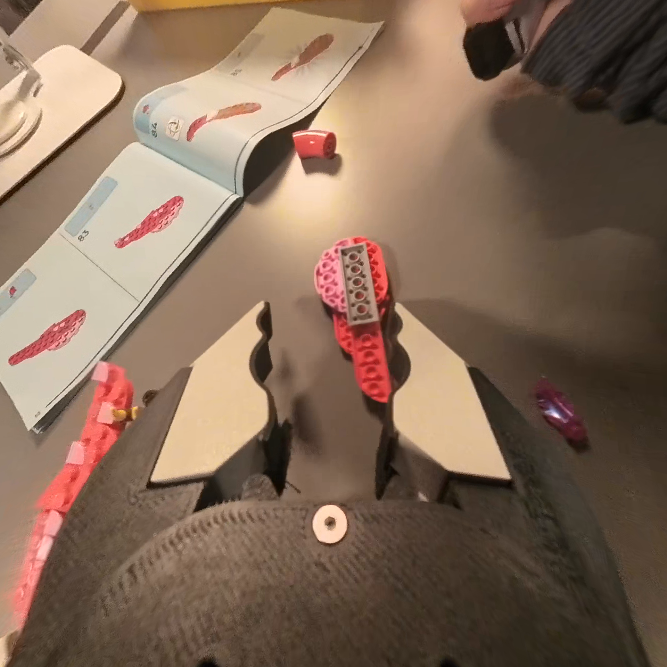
is the open instruction booklet @ column 151, row 202 closer than 37 centimetres to the camera
Yes or no?

yes

Please report the distance between the lens and pixel column 187, row 73. Use cm. Number only.

26.1

Tell me which of pixel column 53, row 533 and the grey-brown table @ column 469, row 216 sits nearer to the lens.

pixel column 53, row 533

What's the distance from my viewpoint to pixel column 228, row 343? Use cm. Number only.

10.2

From the camera's point of view, is pixel column 190, row 467 or pixel column 82, row 402 farther away?

pixel column 82, row 402

